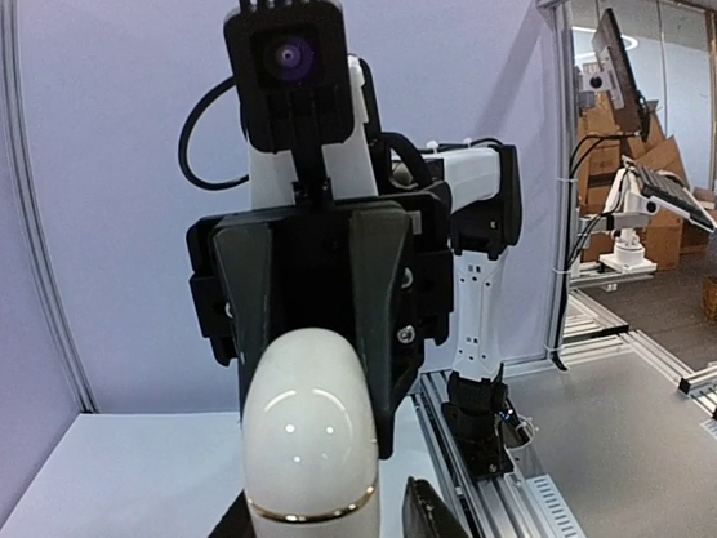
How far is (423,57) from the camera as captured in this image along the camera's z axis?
0.68 metres

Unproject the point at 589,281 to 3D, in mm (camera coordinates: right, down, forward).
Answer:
(722, 39, 1239)

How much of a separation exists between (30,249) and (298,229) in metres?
0.81

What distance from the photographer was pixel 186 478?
0.61 metres

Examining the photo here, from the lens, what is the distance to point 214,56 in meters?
0.65

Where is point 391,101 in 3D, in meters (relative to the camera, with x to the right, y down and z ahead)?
(0.057, -0.282, 0.701)

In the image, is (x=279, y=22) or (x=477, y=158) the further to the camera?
(x=477, y=158)

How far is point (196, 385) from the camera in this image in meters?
0.83

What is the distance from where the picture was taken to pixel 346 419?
0.07 m

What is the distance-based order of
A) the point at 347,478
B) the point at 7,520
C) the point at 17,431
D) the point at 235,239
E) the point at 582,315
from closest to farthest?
the point at 347,478 < the point at 235,239 < the point at 7,520 < the point at 17,431 < the point at 582,315

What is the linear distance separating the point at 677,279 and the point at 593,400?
342.5 centimetres

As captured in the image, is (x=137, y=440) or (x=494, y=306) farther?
(x=137, y=440)

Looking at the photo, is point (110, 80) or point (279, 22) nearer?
point (279, 22)

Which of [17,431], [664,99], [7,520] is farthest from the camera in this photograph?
[664,99]

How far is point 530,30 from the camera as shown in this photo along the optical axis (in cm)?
67.8

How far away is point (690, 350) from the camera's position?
2.14m

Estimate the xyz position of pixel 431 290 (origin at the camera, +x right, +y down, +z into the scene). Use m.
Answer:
(0.029, 0.009, 0.175)

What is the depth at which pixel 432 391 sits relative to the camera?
0.82 metres

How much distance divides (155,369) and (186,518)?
1.187ft

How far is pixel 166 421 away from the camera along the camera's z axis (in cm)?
75.7

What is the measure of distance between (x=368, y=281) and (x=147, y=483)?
2.212 ft

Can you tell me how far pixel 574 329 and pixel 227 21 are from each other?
1.07 meters

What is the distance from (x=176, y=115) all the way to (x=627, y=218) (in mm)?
908
